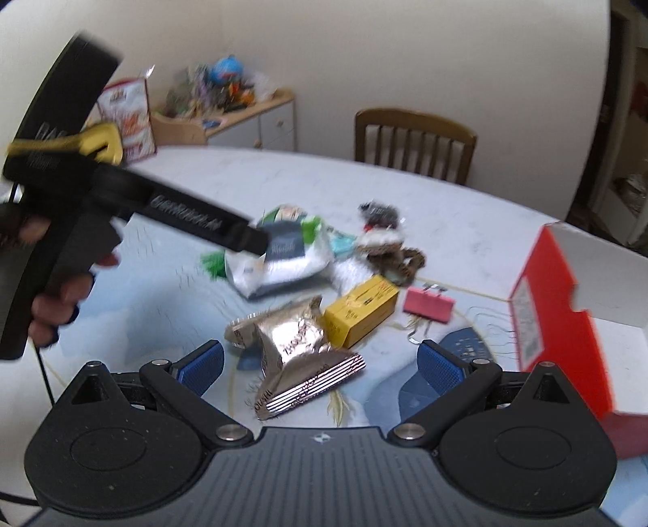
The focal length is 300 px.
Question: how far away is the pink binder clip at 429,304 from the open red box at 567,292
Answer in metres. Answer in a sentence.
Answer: A string stretched from the open red box at 567,292 to the pink binder clip at 429,304 would measure 0.138 m.

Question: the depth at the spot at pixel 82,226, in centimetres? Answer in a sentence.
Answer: The depth of the spot at pixel 82,226 is 12.9 cm.

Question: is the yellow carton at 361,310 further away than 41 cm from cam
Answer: no

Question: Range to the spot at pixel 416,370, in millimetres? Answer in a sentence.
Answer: The spot at pixel 416,370 is at a depth of 250 mm.

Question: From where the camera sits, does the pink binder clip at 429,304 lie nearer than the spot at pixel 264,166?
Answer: yes

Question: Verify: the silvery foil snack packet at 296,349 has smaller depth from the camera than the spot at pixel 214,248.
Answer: yes

